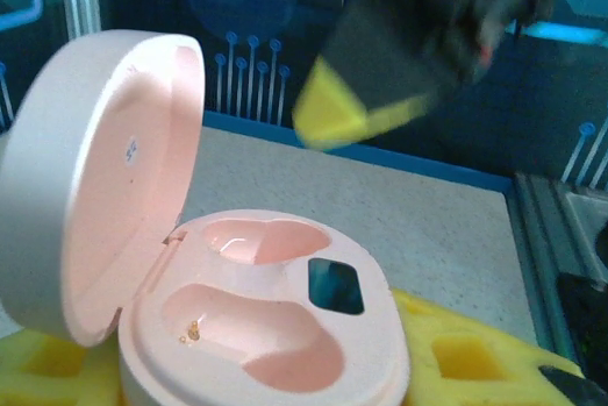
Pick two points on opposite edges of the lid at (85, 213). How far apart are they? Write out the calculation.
Real size ≈ 3.9 cm
Opposite edges: (55, 335), (131, 32)
Apparent size = √((131 − 55)² + (335 − 32)²) = 312 px
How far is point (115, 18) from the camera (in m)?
0.774
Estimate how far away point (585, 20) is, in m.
0.545
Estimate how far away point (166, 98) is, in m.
0.085
